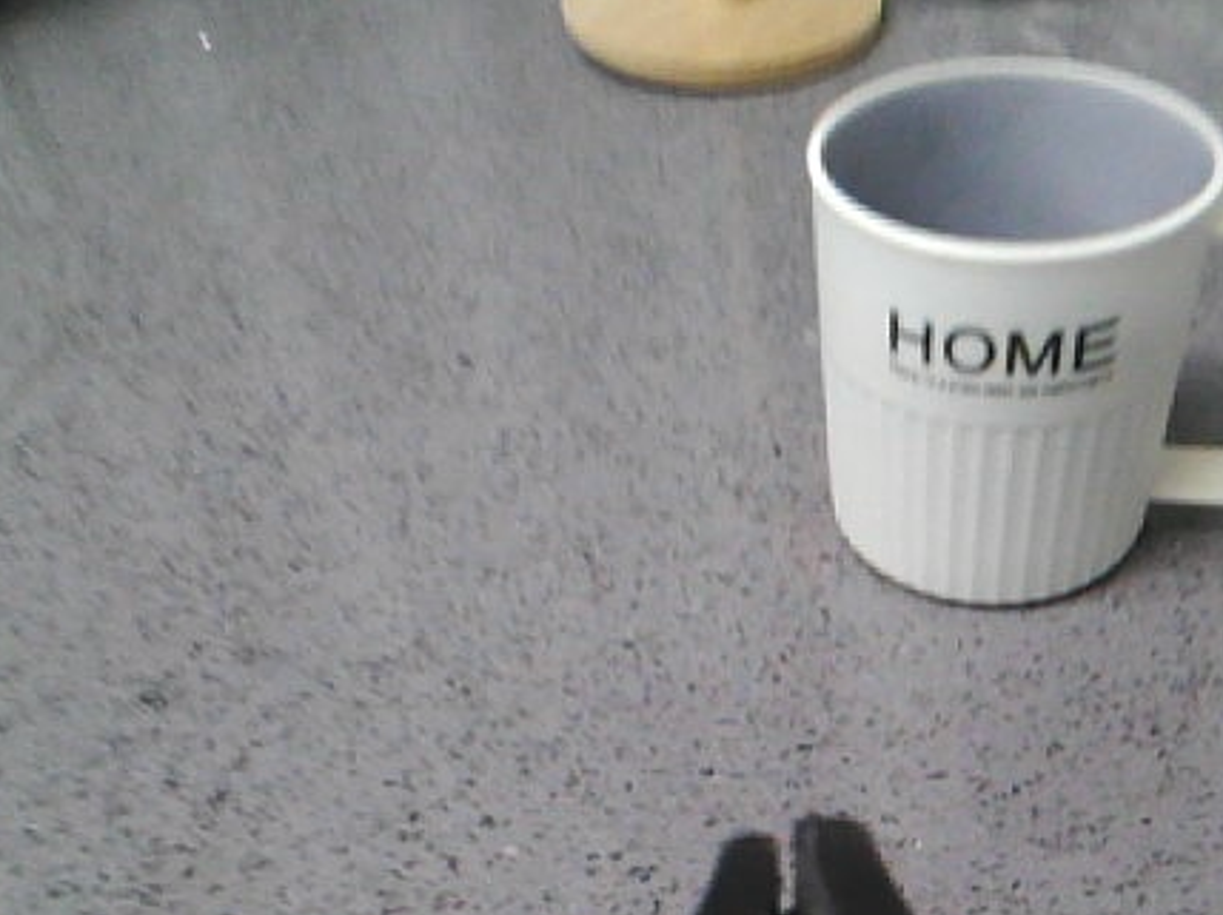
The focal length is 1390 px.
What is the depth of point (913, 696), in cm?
29.2
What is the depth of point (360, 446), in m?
0.362
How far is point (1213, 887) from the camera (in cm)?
25.5
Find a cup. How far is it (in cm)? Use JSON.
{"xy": [1022, 209], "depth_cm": 31.6}
